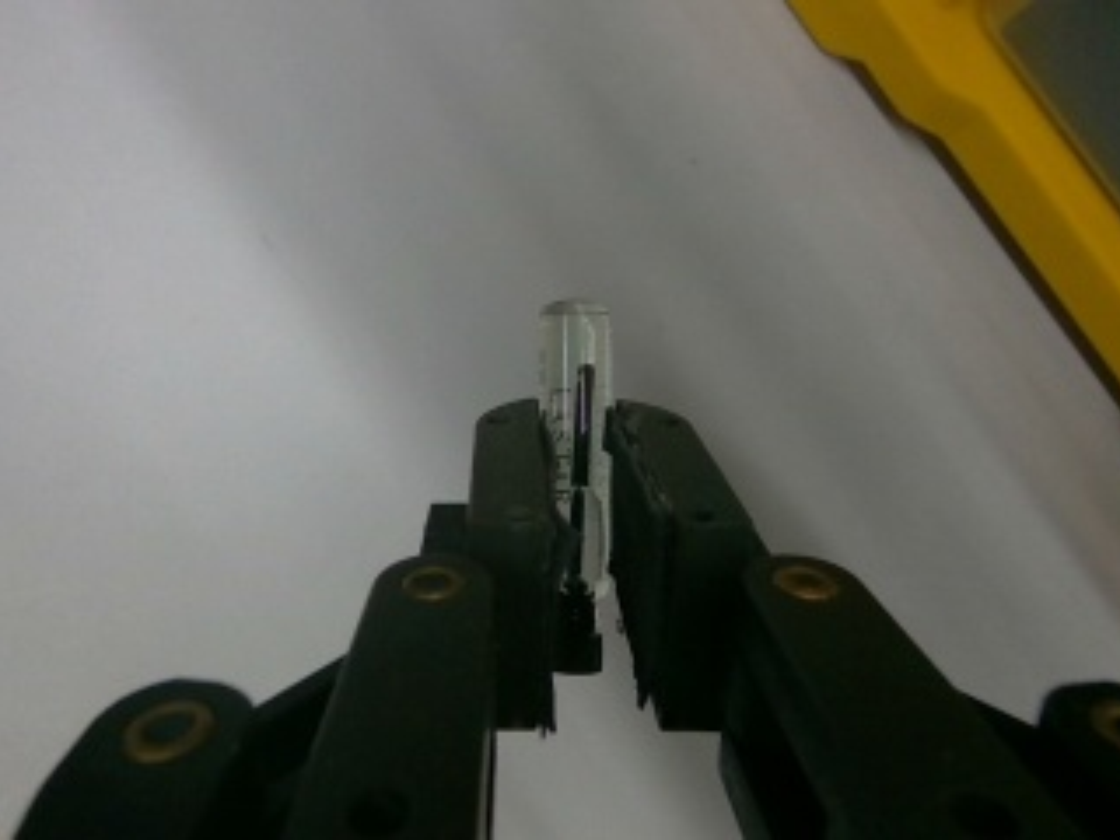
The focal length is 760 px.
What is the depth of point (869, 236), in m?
0.178
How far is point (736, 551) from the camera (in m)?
0.074
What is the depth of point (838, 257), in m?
0.177
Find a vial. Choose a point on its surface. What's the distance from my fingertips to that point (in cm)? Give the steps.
Where the fingertips would meet: at (573, 463), depth ≈ 11.2 cm
Vial: at (572, 320), depth ≈ 8.7 cm
Ahead = object depth - fingertip depth = 8.7 - 11.2 = -2.5 cm
Right of the fingertips ≈ -0.2 cm
Down from the fingertips ≈ -1.8 cm
Distance = √(ahead² + right² + down²) = √((-2.5)² + (-0.2)² + (-1.8)²) = 3.1 cm
